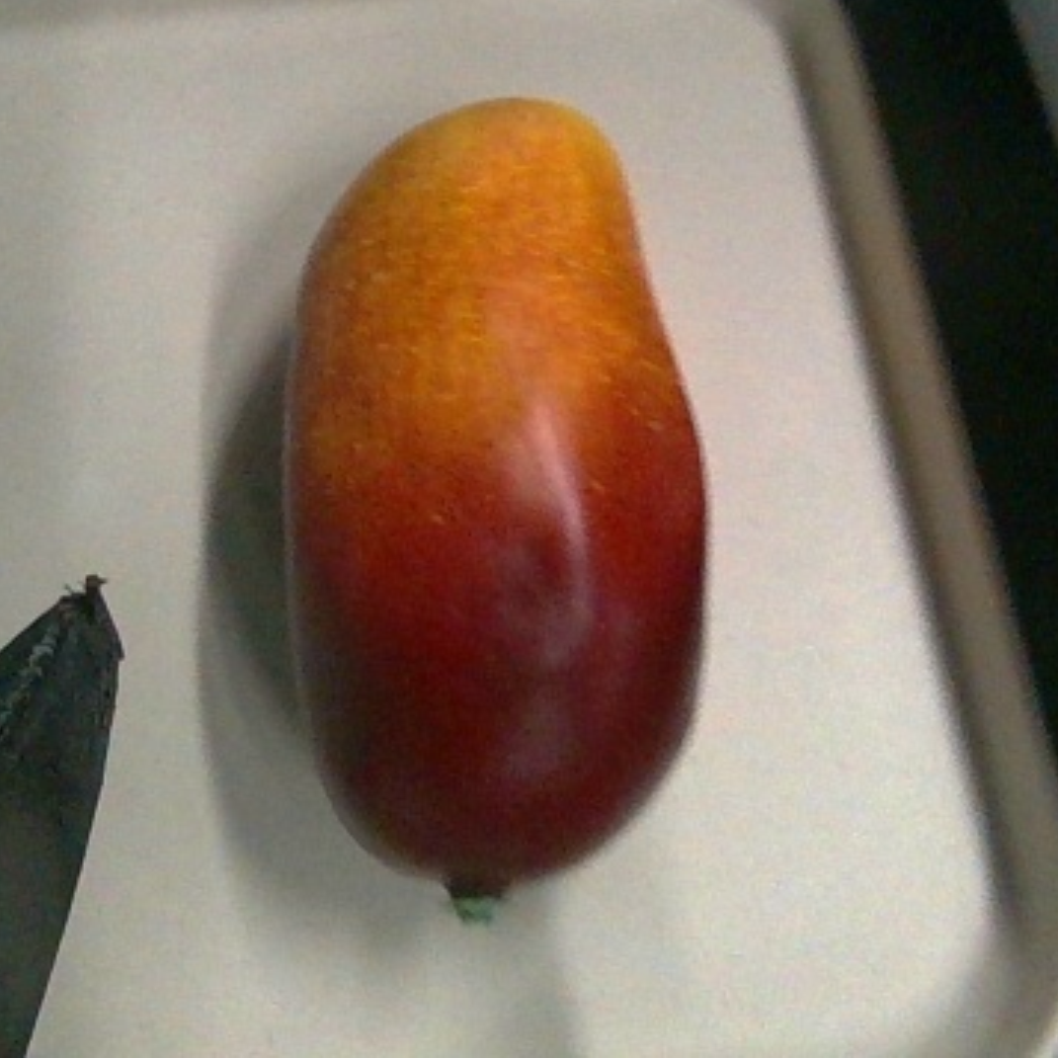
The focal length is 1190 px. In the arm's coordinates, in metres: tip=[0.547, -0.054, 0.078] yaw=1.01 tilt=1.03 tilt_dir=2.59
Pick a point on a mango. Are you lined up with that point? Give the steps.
Mango: pixel (493, 496)
Where the gripper would land if it went straight down: (575, 738)
Offset right in the picture ≈ -0.008 m
Offset up in the picture ≈ 0.027 m
Picture right, in the arm's axes = (cos(yaw), sin(yaw)) = (cos(1.01), sin(1.01)) = (0.532, 0.847)
Picture up, in the arm's axes = (-sin(yaw), cos(yaw)) = (-0.847, 0.532)
Move = offset right * picture right + offset up * picture up = -0.008 * (0.532, 0.847) + 0.027 * (-0.847, 0.532) = (-0.027, 0.008) m
Goal = tip + move = (0.547, -0.054) + (-0.027, 0.008) = (0.520, -0.046) m
Length of the move = sqrt((-0.027)^2 + 0.008^2) = 0.028 m
Lined up (within 0.02 m)? 0.028 >= 0.02, so no
